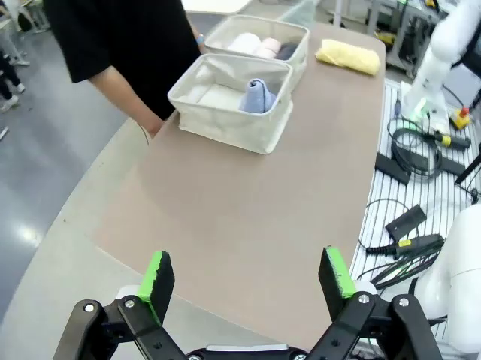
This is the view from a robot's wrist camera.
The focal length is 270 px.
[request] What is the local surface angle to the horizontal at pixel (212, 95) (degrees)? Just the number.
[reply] 1
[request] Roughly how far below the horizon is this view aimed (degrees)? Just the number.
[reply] 60
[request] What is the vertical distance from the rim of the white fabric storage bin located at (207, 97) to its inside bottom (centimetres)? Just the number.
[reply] 12.7
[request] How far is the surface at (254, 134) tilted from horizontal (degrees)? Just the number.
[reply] 88
